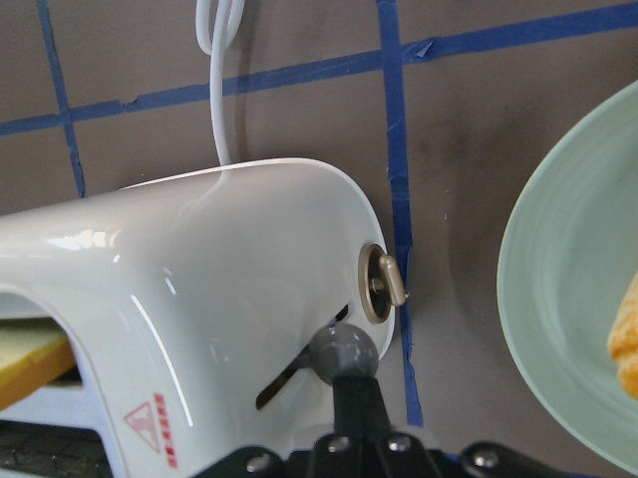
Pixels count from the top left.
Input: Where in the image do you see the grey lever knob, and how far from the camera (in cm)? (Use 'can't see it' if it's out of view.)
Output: [344, 354], 16 cm
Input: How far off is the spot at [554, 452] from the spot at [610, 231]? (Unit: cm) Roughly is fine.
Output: 13 cm
